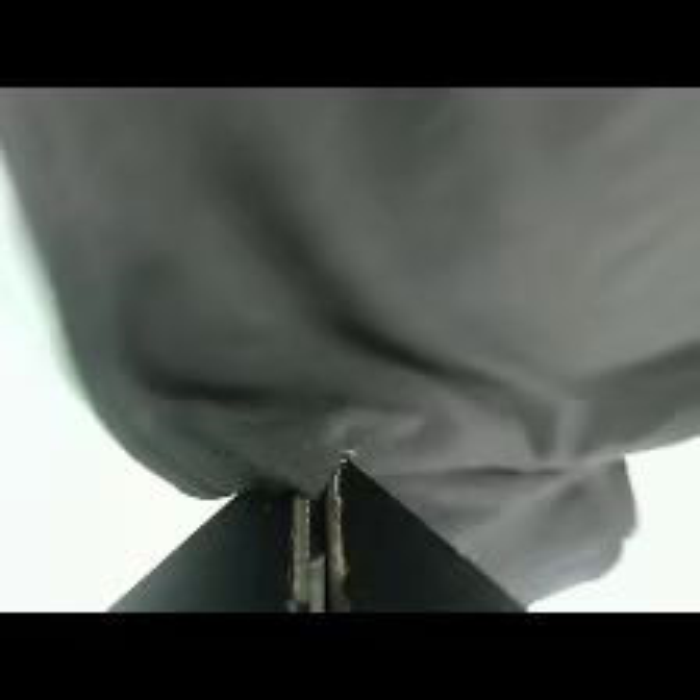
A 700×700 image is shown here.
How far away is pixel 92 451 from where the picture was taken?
16.7cm

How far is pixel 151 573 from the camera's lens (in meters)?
0.12

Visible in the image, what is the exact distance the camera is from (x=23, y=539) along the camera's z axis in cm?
16.9

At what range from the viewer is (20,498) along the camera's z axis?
0.16 meters

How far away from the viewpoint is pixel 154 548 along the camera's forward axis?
0.626 feet

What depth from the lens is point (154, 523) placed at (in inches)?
7.33

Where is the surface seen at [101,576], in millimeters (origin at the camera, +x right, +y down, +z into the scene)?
(-56, 53, 186)

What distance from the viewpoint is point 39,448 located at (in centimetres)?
16.0

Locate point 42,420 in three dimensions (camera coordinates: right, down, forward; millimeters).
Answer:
(-59, 12, 157)

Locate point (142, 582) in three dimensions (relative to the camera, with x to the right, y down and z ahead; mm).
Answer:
(-30, 36, 121)

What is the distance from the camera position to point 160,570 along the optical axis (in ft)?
0.41

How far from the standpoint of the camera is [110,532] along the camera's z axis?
0.18 meters
